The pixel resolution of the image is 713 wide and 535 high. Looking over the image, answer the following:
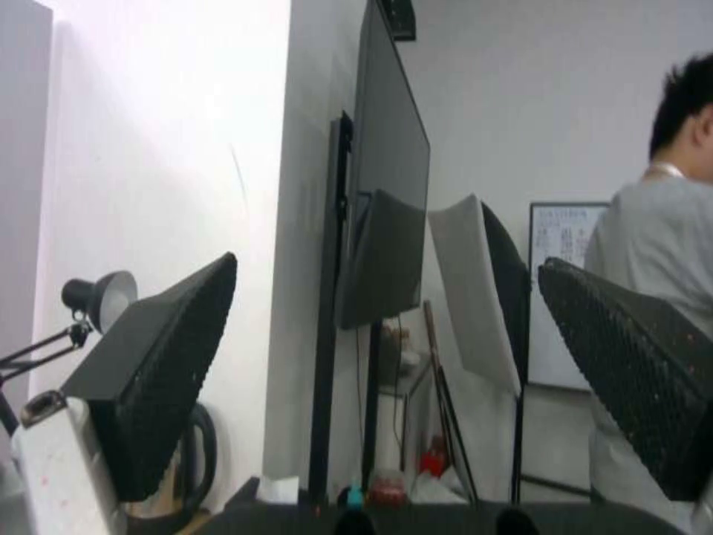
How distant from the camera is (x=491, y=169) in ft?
9.07

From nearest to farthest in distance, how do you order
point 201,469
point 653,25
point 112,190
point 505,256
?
point 201,469
point 112,190
point 505,256
point 653,25

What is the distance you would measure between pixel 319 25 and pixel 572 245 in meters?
1.95

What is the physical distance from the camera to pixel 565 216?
2278 mm

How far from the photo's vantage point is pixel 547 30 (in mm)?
2698

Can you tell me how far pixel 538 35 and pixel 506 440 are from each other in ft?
7.54

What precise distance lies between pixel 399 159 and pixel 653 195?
651 mm

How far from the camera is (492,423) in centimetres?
270.0

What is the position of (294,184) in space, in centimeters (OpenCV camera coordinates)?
(-17.7, -16.7, 95.6)

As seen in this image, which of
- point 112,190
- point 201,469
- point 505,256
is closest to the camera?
point 201,469

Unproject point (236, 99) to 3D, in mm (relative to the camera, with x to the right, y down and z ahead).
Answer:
(-315, -319, 903)

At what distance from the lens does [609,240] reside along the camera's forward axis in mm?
952

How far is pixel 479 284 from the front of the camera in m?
1.61

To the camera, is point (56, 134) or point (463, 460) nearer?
point (56, 134)

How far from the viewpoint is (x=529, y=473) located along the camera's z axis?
2523mm

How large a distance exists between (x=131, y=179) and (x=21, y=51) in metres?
0.46

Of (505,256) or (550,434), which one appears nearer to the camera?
(505,256)

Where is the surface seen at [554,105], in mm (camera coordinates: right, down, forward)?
(1439, -911, 2663)

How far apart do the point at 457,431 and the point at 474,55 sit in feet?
7.20

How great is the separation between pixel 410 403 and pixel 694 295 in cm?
126.9

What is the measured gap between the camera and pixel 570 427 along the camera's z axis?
97.39 inches

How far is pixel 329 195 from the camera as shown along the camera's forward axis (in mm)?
974

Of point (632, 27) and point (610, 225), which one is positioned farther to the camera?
point (632, 27)
